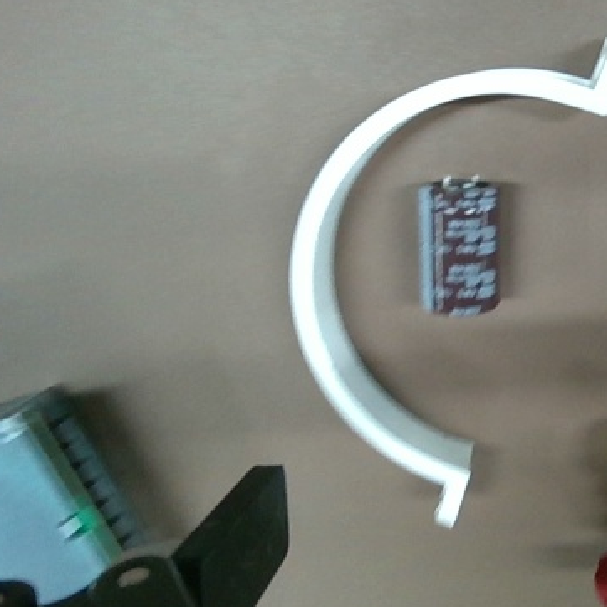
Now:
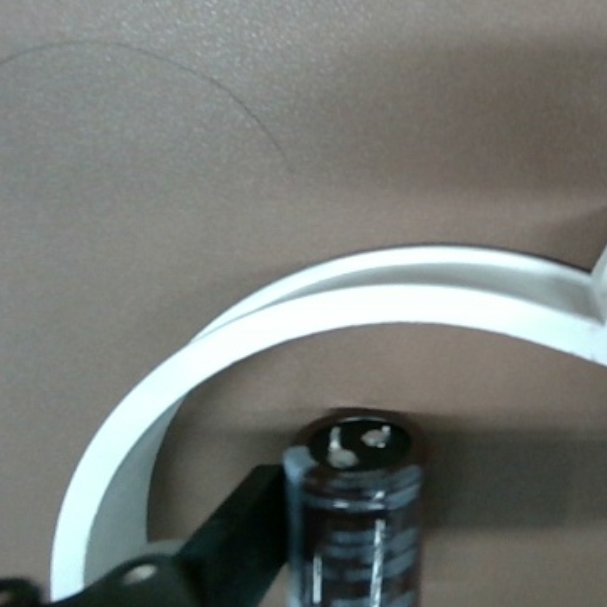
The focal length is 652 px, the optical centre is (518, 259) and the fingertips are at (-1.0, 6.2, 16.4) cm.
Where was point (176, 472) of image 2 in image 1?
[354, 225]
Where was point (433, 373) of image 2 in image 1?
[502, 150]
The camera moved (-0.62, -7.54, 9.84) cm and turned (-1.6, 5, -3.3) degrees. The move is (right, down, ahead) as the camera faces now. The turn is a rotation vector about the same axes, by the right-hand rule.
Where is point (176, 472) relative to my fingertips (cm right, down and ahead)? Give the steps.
Same point in image 1: (354, 225)
Lens distortion: small
With the camera's turn undone = (354, 225) rotated by (1.6, -5, 3.3) degrees = (294, 194)
Disparity in y = 194 - 472 = -278 px
Pixels from centre = 194 - 259 = -65 px
Depth = (focal length · move down - pixels from centre · move ahead) / disparity = (652 · (-7.54) - (-65) · 9.84) / (-278) = (-4916.08 - (-639.6)) / (-278) = -4276.48 / (-278) = 15.4 cm
Right of the camera = (x - centre x) · depth / focal length = (176 - 518) · 15.4 / 652 = -8.1 cm
Down from the camera = (y - centre y) · depth / focal length = (472 - 259) · 15.4 / 652 = 5.0 cm
Offset = (right, down, depth) - fingertips = (-8.1, 5.0, 15.4) - (-1.0, 6.2, 16.4) = (-7.1, -1.2, -1.0) cm
Between the fingers? no
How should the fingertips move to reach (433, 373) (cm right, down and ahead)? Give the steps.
Same point in image 1: (502, 150)
Lens distortion: small
With the camera's turn undone = (502, 150) rotated by (1.6, -5, 3.3) degrees = (452, 128)
Disparity in y = 128 - 373 = -245 px
Pixels from centre = 128 - 259 = -131 px
Depth = (focal length · move down - pixels from centre · move ahead) / disparity = (652 · (-7.54) - (-131) · 9.84) / (-245) = (-4916.08 - (-1289.04)) / (-245) = -3627.04 / (-245) = 14.8 cm
Right of the camera = (x - centre x) · depth / focal length = (433 - 518) · 14.8 / 652 = -1.9 cm
Down from the camera = (y - centre y) · depth / focal length = (373 - 259) · 14.8 / 652 = 2.6 cm
Offset = (right, down, depth) - fingertips = (-1.9, 2.6, 14.8) - (-1.0, 6.2, 16.4) = (-0.9, -3.6, -1.6) cm
Between the fingers? no
